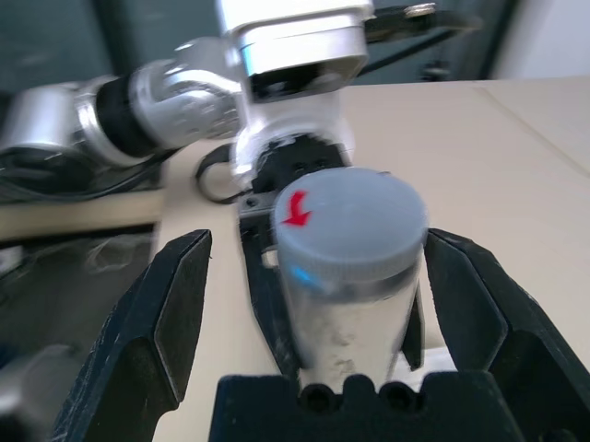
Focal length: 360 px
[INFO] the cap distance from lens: 11 centimeters.
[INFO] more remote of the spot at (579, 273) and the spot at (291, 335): The spot at (579, 273).
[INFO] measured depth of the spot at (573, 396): 6 centimeters.
